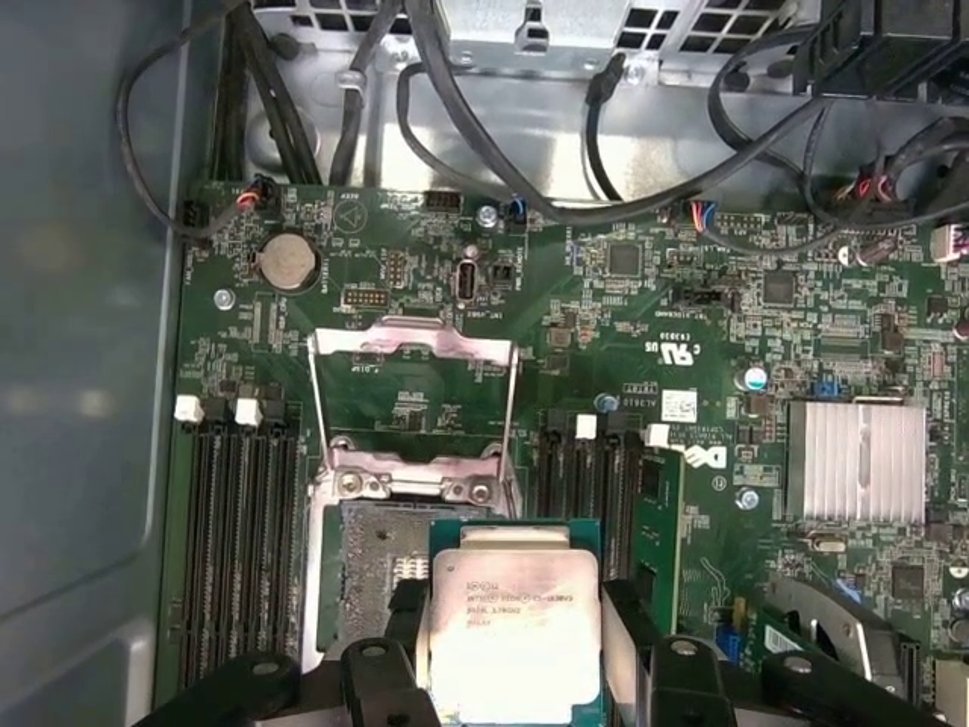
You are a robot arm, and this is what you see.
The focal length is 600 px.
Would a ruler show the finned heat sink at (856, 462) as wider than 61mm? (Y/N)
N
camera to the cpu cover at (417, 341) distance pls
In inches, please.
8.6
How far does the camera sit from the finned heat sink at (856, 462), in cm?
20.8
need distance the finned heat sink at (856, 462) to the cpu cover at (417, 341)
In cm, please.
16.0
